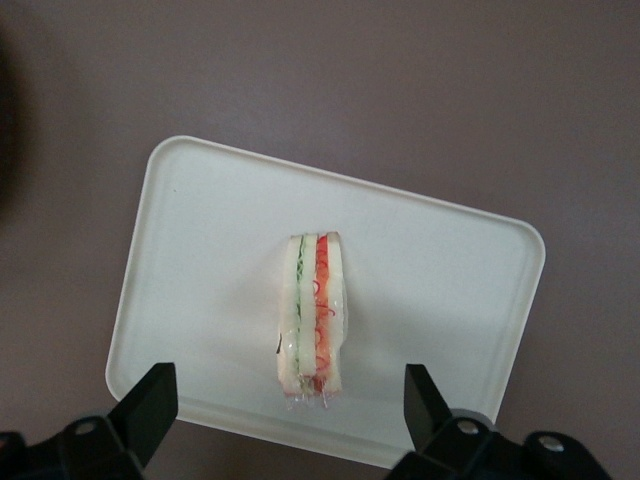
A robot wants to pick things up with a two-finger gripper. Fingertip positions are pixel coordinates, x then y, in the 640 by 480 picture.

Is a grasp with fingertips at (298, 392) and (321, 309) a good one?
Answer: No

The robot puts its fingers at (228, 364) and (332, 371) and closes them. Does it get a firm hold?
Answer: No

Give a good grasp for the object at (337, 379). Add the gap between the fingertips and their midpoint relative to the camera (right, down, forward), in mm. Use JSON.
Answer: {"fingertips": [[265, 357], [353, 346]], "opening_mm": 73, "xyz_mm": [-11, 88, 318]}

